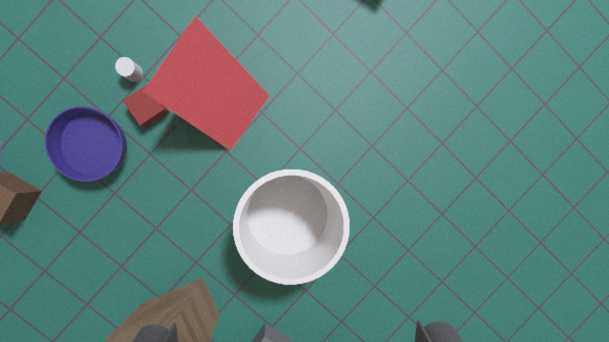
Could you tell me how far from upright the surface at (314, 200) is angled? about 90°
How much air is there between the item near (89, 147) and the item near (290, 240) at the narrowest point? about 119 millimetres
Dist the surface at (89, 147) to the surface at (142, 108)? about 67 millimetres
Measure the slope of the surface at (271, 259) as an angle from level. about 89°
